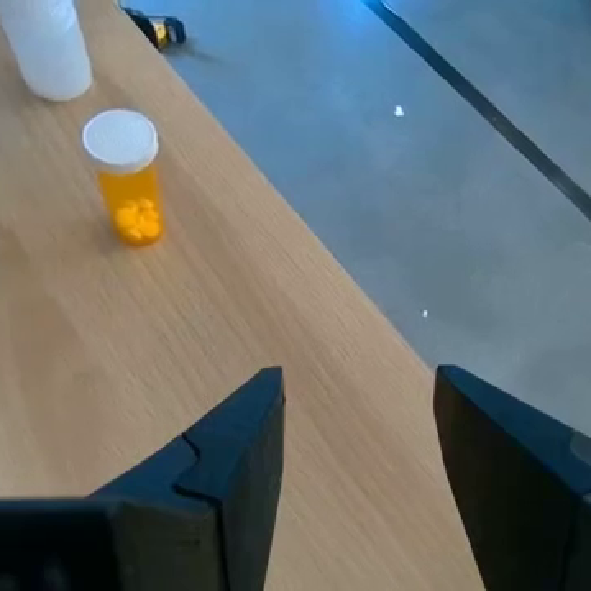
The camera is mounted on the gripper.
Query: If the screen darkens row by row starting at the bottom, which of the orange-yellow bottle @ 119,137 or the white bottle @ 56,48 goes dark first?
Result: The orange-yellow bottle.
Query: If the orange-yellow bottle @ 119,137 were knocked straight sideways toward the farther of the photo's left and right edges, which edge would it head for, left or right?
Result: Right.
